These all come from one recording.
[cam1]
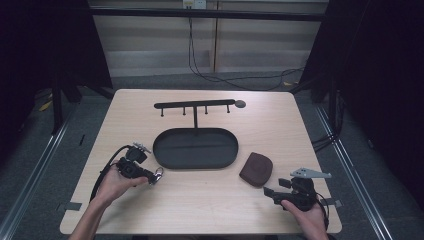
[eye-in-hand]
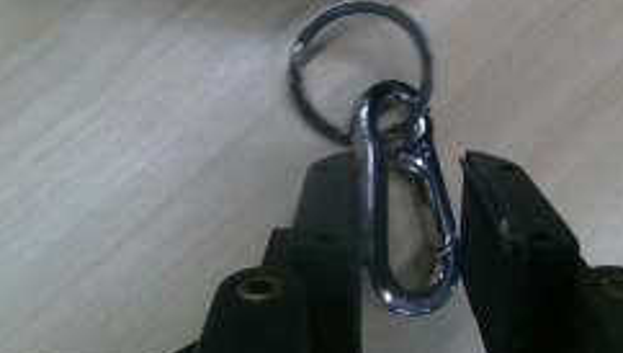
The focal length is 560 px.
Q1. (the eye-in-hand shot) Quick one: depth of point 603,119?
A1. around 0.131 m

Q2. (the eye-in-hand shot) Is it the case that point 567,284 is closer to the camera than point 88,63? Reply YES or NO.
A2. YES

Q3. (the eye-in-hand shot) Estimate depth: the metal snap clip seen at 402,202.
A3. around 0.107 m

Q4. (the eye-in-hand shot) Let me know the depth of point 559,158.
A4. around 0.128 m

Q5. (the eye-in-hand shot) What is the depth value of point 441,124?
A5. around 0.125 m

